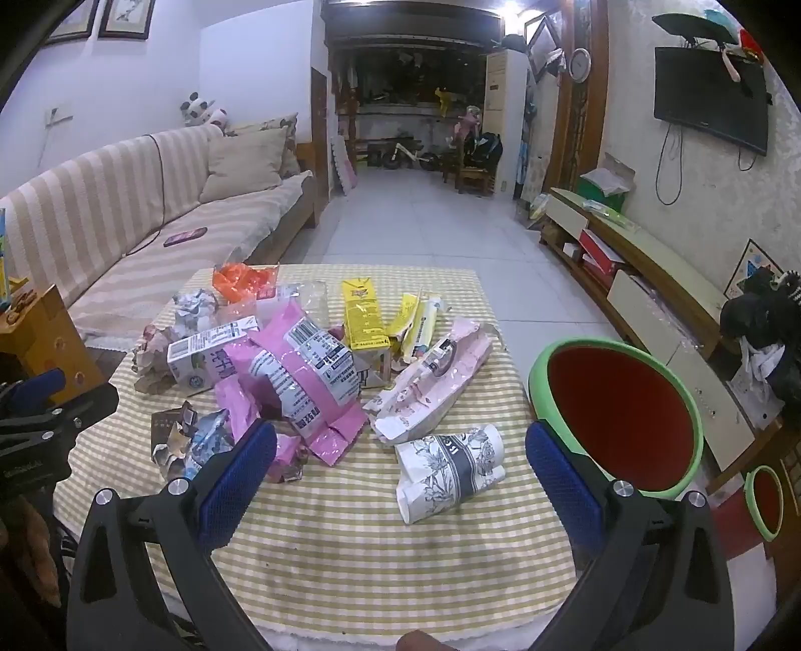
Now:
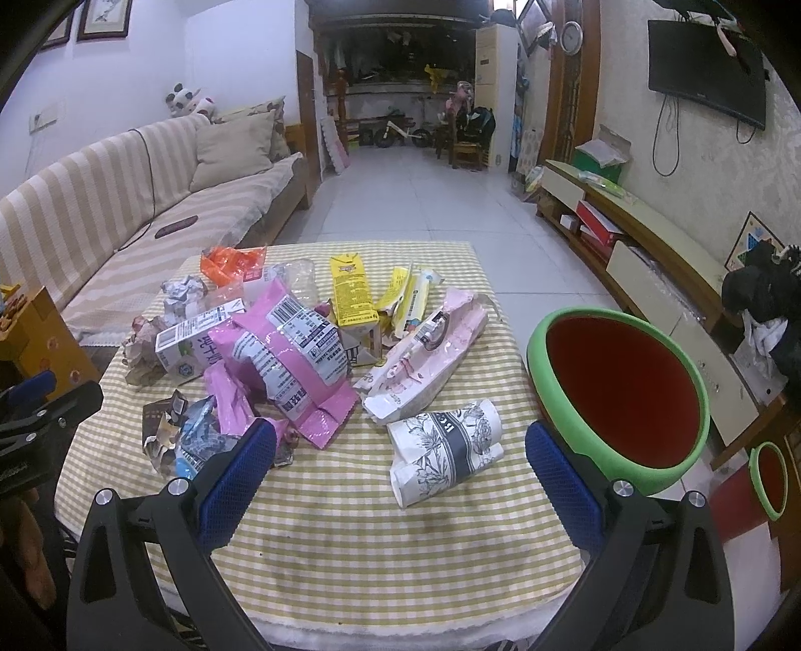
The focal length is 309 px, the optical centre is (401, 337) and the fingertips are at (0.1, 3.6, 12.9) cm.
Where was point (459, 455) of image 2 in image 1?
[464, 476]
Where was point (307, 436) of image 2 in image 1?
[317, 453]
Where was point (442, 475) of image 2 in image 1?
[447, 494]
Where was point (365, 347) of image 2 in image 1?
[375, 370]
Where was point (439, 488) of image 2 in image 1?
[444, 506]
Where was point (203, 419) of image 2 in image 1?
[214, 431]
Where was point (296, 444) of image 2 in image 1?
[306, 460]
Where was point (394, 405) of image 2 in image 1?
[402, 427]
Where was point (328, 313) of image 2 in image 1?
[341, 336]
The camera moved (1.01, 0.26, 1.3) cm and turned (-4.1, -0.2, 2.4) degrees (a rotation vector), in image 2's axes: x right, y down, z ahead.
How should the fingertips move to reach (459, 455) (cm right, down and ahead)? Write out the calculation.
Match in image 1: (464, 476)
Lens distortion: small
Corrected for the turn = (464, 476) rotated by (4.1, 0.2, -2.4) degrees = (468, 448)
Parallax in x = 468 - 459 = 9 px, too small to triangulate
Depth ≈ 18.7 cm
Right of the camera ≈ 3.8 cm
Down from the camera ≈ 7.7 cm
Offset = (right, down, depth) - fingertips = (3.8, 7.7, 18.7) - (0.1, 3.6, 12.9) = (3.7, 4.1, 5.8) cm
If I closed now, would that point be between the fingertips? no
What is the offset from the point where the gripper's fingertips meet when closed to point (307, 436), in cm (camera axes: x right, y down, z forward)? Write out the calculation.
Match in image 1: (317, 453)
Lens distortion: small
Corrected for the turn = (317, 453) rotated by (4.1, 0.2, -2.4) degrees = (325, 432)
Parallax in x = 325 - 307 = 18 px
Pixels from centre = 325 - 401 = -76 px
Depth = (focal length * move right - pixels from centre * move ahead) / parallax = (309 * 1.01 - (-76) * 1.3) / 18 = (312.09 - (-98.8)) / 18 = 410.89 / 18 = 22.8 cm
Right of the camera ≈ -7.4 cm
Down from the camera ≈ 7.9 cm
Offset = (right, down, depth) - fingertips = (-7.4, 7.9, 22.8) - (0.1, 3.6, 12.9) = (-7.5, 4.3, 9.9) cm
If I closed now, would that point be between the fingertips? no
